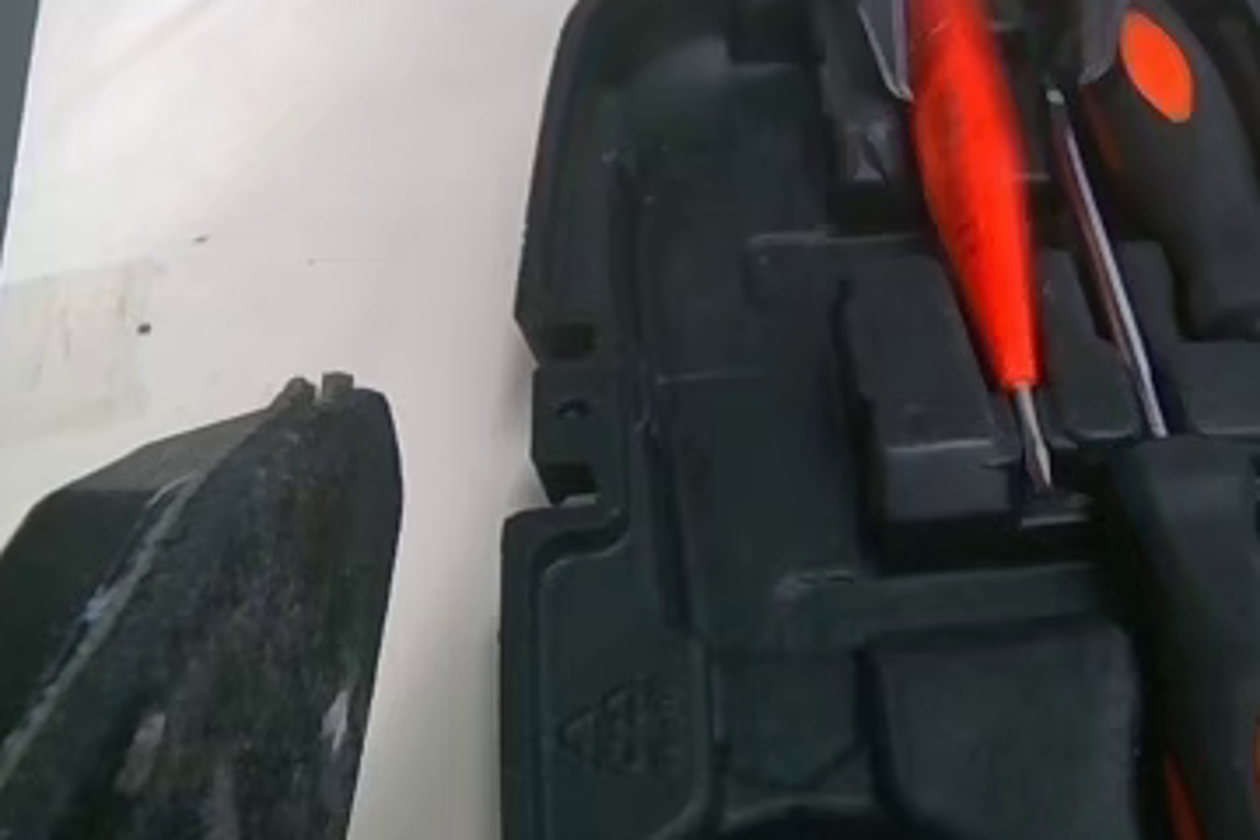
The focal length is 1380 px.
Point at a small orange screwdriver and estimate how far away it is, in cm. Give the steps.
Pixel: (960, 89)
Edge pixels: (935, 227), (1025, 216)
Span in the image = √((1025 − 935)² + (227 − 216)²) = 91 px
Real span ≈ 1.6 cm
Distance = focal length × real span / span in the image = 1380 × 1.6 / 91 = 24.3 cm
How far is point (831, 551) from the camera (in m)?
0.212
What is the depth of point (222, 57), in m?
0.327
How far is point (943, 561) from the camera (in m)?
0.207
